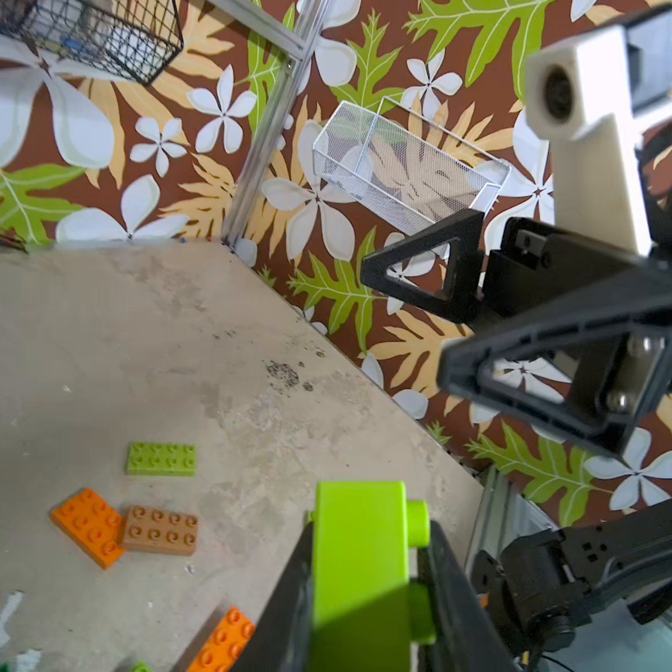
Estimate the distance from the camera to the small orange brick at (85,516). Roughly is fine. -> 322 mm
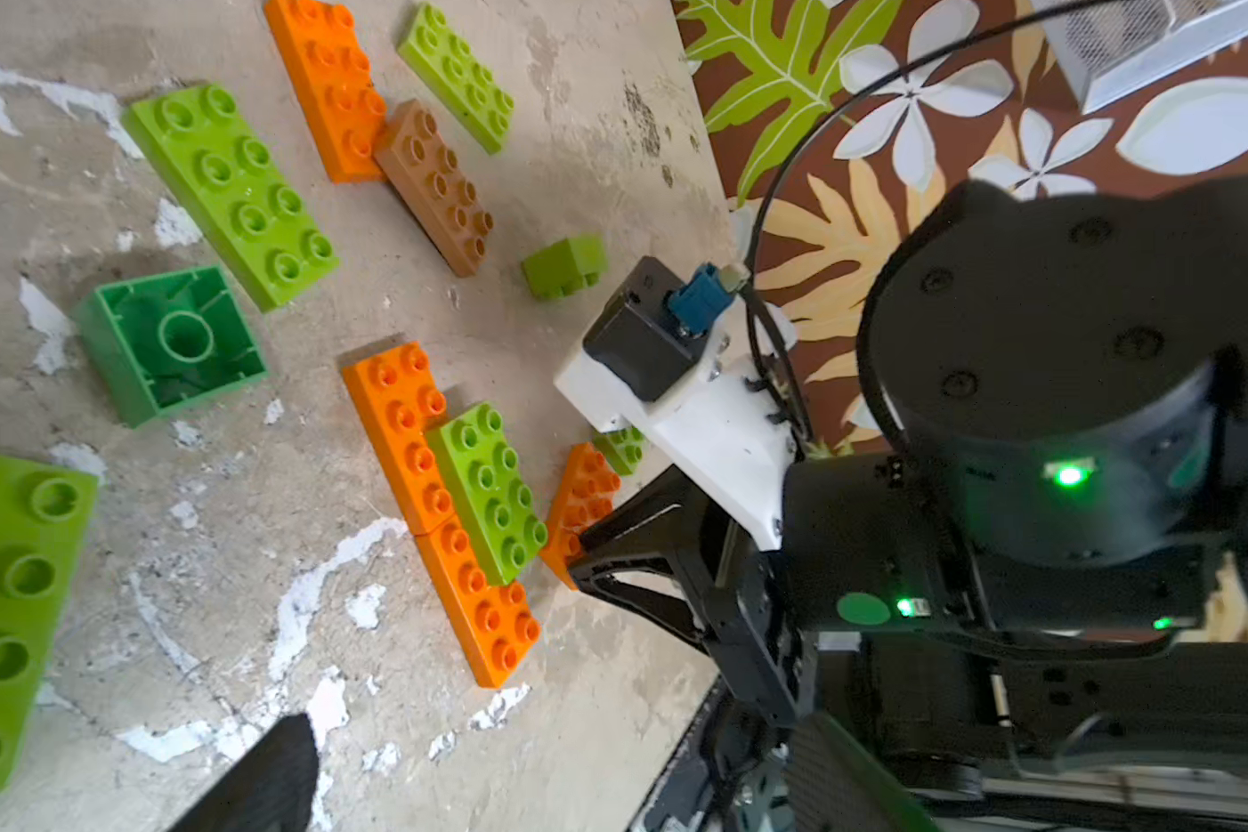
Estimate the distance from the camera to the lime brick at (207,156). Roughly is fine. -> 179 mm
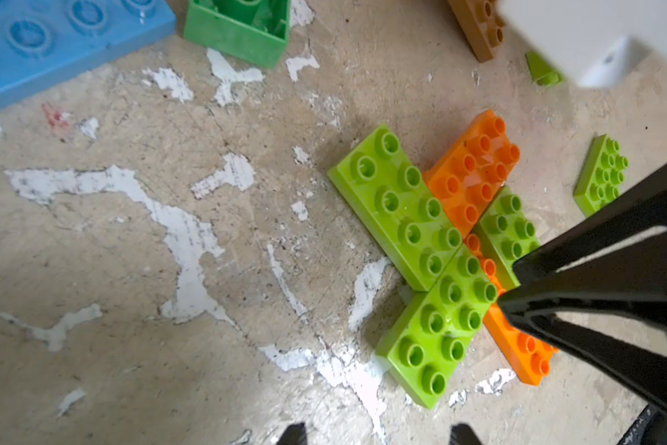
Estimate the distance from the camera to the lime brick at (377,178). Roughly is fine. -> 151 mm
